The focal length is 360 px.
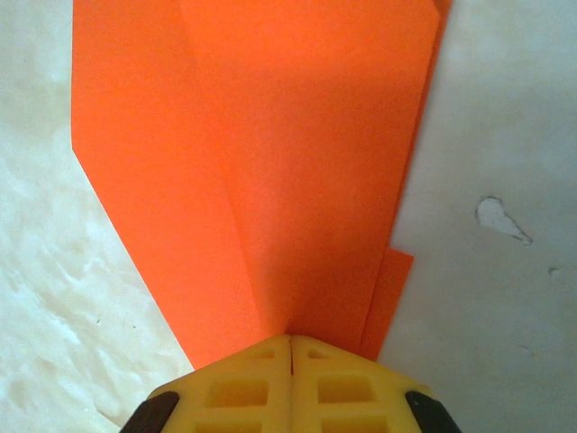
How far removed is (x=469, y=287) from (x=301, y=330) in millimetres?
41

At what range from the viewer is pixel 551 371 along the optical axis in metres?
0.072

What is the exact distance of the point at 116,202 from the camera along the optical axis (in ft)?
0.348

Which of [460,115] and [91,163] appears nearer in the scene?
[460,115]

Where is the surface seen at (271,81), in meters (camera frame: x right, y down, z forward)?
(-0.004, -0.031, 0.079)

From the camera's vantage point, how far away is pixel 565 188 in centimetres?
6.4

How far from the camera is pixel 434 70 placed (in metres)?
0.068

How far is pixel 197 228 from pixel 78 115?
0.051 m

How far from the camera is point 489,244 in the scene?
0.071 metres

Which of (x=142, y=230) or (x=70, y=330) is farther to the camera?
(x=70, y=330)

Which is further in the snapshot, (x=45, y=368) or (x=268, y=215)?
(x=45, y=368)

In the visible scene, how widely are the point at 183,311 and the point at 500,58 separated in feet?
0.324

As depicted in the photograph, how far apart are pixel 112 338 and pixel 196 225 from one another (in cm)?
5.7

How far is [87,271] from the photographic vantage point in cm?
11.8

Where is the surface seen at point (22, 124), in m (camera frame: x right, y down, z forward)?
(-0.088, -0.032, 0.115)

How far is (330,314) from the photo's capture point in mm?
86

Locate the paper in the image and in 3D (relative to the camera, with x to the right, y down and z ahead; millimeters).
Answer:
(270, 153), at (-4, -16, 83)

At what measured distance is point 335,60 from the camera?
7.3 cm
